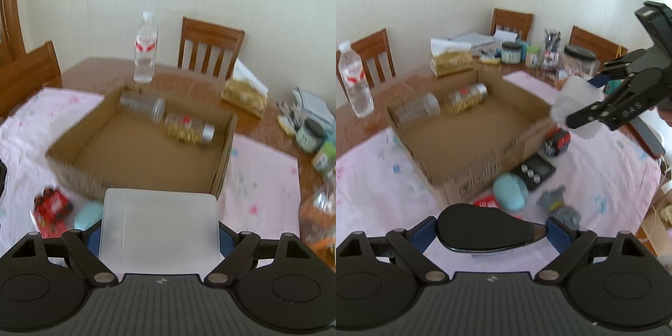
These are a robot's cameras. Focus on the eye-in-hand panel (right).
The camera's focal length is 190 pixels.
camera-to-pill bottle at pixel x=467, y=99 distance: 38.9 cm
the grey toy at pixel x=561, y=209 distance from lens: 24.5 cm
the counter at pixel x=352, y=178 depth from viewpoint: 28.5 cm
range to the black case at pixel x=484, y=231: 13.0 cm
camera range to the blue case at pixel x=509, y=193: 27.8 cm
